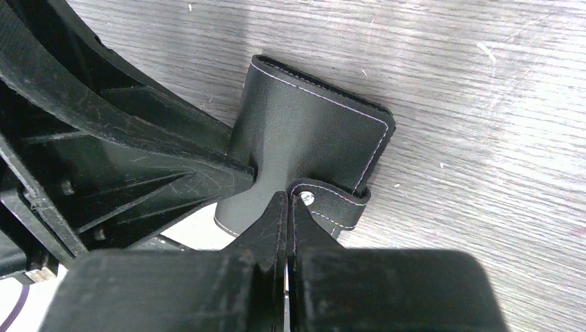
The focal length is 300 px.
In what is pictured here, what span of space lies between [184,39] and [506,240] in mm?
200

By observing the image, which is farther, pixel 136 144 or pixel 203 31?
pixel 203 31

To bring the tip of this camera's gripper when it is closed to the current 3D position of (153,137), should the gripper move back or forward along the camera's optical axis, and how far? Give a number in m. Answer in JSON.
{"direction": "back", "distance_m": 0.038}

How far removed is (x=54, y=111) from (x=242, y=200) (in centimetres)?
10.3

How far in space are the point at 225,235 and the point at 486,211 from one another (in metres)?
0.165

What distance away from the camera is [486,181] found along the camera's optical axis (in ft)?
0.452

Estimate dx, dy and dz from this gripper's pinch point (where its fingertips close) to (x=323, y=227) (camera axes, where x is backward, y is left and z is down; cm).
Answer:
(-0.9, -1.8, 1.5)

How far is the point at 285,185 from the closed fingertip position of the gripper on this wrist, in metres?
0.012

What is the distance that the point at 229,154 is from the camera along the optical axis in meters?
0.169

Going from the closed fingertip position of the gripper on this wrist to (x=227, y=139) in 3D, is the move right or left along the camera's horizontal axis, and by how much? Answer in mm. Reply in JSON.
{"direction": "left", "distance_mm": 35}

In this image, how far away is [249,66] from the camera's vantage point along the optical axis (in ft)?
0.525

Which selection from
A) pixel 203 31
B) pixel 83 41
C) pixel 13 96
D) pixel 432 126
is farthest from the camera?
pixel 203 31

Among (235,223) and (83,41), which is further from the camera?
(235,223)

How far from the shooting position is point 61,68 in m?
0.090

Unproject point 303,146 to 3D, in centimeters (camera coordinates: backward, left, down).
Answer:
(-14.6, -0.4, -1.0)

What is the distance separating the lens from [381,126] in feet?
0.429

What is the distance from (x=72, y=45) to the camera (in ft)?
0.368

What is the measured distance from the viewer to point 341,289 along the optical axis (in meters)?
0.032

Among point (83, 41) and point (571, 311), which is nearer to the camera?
point (83, 41)

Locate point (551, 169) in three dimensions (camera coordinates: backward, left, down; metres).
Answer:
(-0.126, -0.110, 0.001)

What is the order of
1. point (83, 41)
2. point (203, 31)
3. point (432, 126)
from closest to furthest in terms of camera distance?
point (83, 41), point (432, 126), point (203, 31)

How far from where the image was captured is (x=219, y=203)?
7.22 inches

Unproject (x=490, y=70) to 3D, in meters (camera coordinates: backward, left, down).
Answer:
(-0.121, -0.080, -0.039)

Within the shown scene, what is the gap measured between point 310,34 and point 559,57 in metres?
0.099

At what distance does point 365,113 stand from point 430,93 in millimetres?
31

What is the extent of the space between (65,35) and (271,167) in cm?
10.0

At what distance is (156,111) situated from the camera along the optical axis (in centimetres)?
14.1
